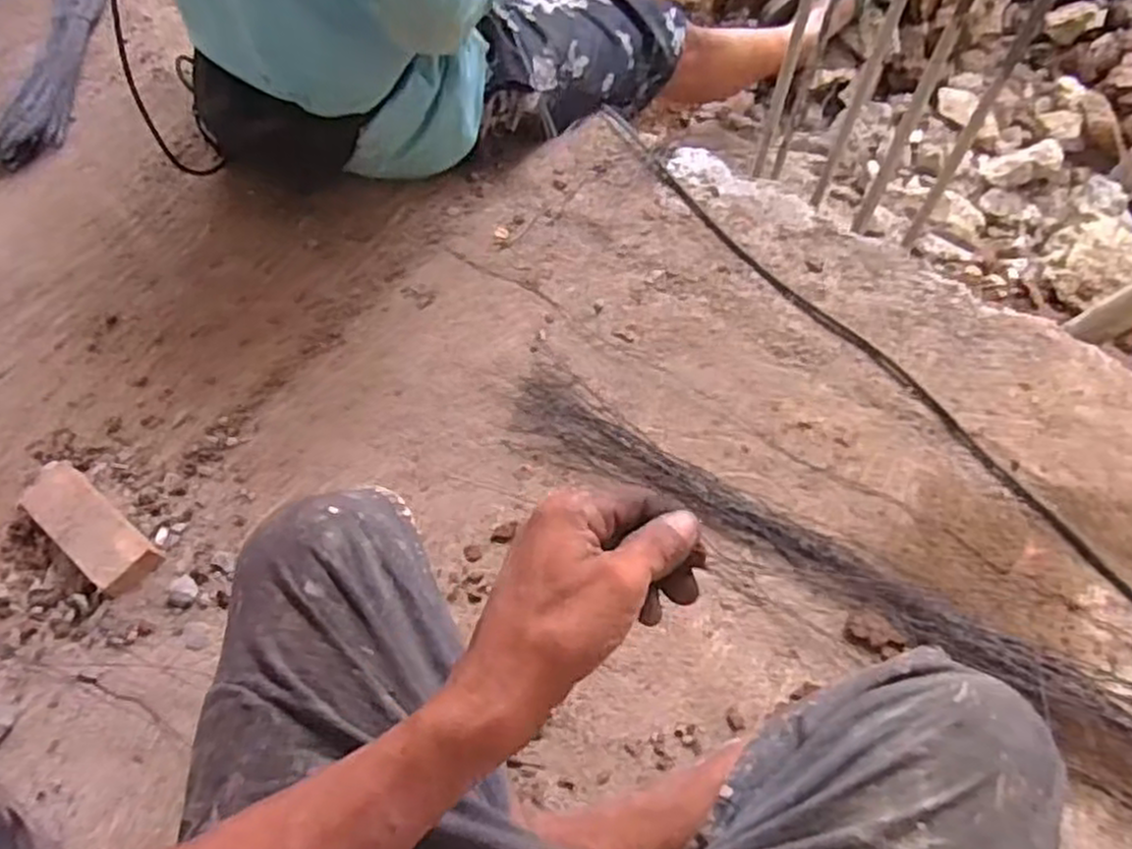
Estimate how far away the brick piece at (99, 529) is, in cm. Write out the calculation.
Opposite edges: (35, 475), (140, 583)
Actual size ≈ 14.2 cm
Size in pixels = √((140 − 35)² + (583 − 475)²) = 151 px
Focal length ≈ 770 px
Distance from the camera = focal length × actual size / size in pixels = 770 × 14.2 / 151 = 72.4 cm
